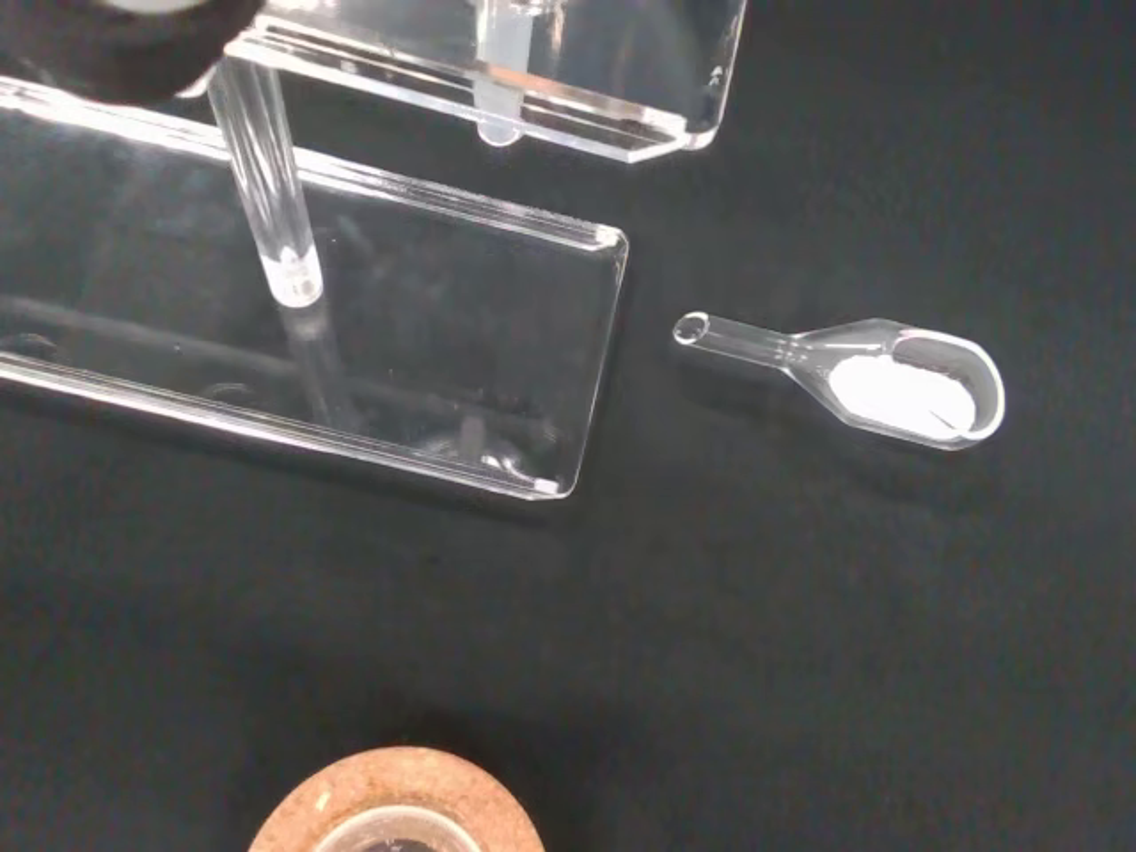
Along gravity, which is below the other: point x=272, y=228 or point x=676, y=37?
point x=272, y=228
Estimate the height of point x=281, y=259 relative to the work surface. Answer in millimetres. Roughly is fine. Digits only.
32
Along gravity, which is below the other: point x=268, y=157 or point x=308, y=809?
point x=308, y=809
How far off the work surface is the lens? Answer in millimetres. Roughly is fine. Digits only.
318
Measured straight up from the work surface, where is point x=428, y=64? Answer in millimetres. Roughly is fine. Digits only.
175
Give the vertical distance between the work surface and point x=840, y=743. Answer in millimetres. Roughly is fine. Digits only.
0
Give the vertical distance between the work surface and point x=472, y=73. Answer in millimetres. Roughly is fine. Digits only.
176
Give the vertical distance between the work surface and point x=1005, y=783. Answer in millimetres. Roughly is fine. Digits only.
0
